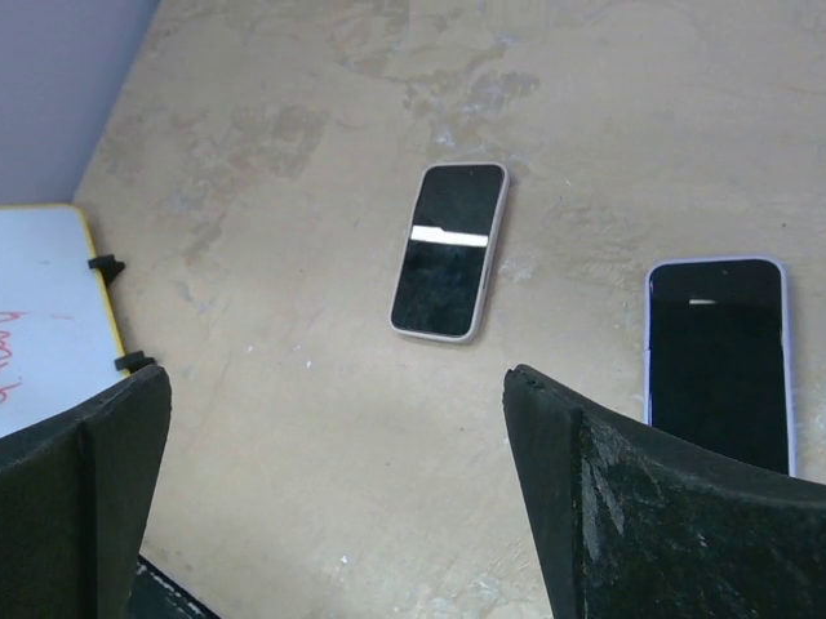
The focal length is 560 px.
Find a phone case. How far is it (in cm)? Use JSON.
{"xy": [718, 258], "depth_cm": 35.5}
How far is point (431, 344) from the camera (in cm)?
45.0
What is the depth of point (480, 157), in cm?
47.4
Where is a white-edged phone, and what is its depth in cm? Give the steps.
Location: (463, 187)
Endpoints: (430, 338), (468, 162)
Size in the image = sqrt((468 - 430)^2 + (338 - 162)^2) = 180 px
Real size: about 15.1 cm
Depth = focal length * real size / size in the image = 560 * 15.1 / 180 = 47.0 cm
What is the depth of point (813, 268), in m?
0.338
